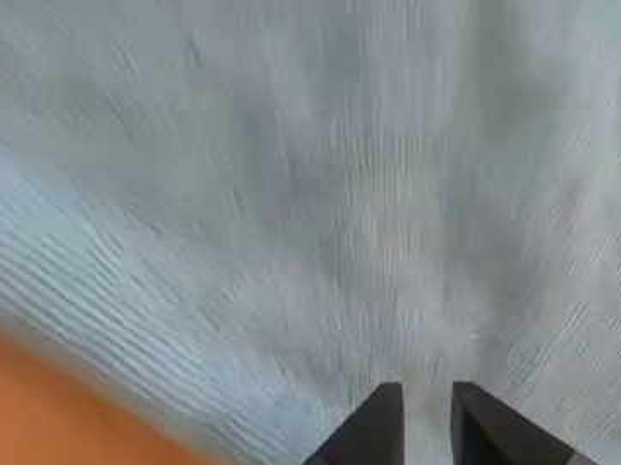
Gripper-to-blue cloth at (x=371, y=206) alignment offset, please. About 0.5 inches to the left and 1.3 inches up.
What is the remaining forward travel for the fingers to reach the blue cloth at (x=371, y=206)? 1.2 inches more.
